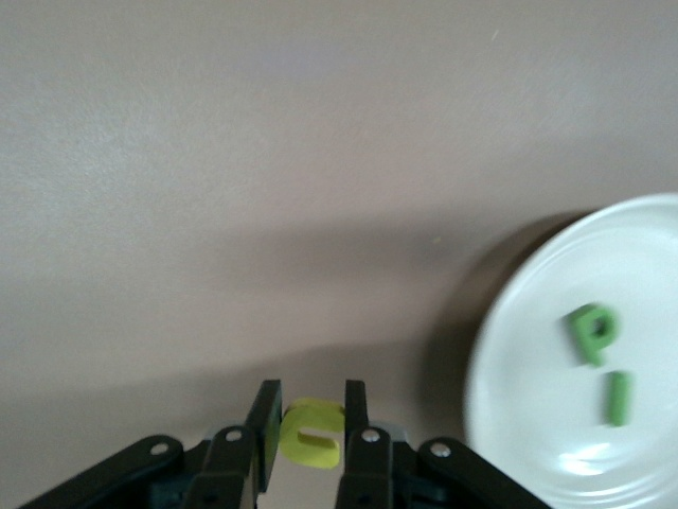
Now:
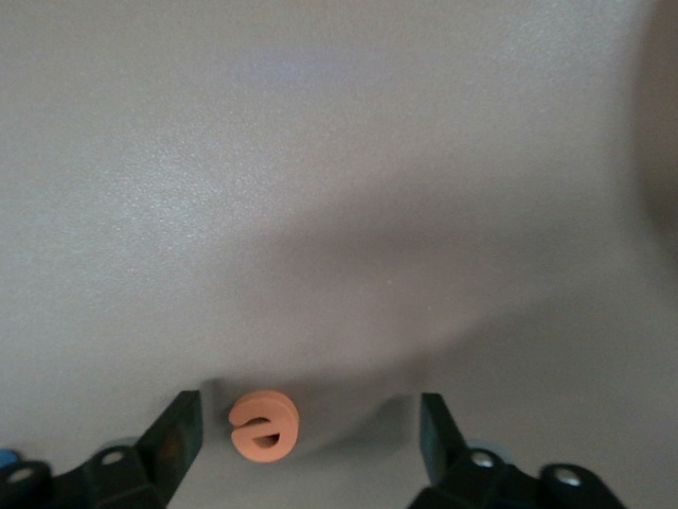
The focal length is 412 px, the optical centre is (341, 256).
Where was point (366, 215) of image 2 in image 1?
[227, 375]
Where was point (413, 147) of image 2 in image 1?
[273, 338]
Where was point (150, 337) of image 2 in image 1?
[39, 425]
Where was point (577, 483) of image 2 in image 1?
on the gripper
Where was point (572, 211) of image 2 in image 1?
[369, 404]
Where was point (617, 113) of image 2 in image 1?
[413, 349]
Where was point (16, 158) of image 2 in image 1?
out of view
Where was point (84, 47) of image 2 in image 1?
[42, 203]
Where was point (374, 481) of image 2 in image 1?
out of view
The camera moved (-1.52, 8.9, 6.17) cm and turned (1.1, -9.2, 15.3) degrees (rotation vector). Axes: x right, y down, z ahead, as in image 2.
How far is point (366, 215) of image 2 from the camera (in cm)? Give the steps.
Match in image 1: (227, 375)
Lens distortion: small
Corrected for the turn = (227, 375) rotated by (-1.1, 9.2, -15.3) degrees = (330, 397)
Parallax in y = 397 - 215 = 182 px
Pixels from centre = 397 - 256 = 141 px
Depth = (focal length * move down - pixels from centre * move ahead) / parallax = (412 * 8.9 - 141 * 6.17) / 182 = (3666.8 - 869.97) / 182 = 2796.83 / 182 = 15.4 cm
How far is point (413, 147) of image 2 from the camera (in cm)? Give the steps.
Match in image 1: (273, 338)
Lens distortion: small
Corrected for the turn = (273, 338) rotated by (-1.1, 9.2, -15.3) degrees = (364, 352)
Parallax in y = 352 - 147 = 205 px
Pixels from centre = 352 - 256 = 96 px
Depth = (focal length * move down - pixels from centre * move ahead) / parallax = (412 * 8.9 - 96 * 6.17) / 205 = (3666.8 - 592.32) / 205 = 3074.48 / 205 = 15.0 cm
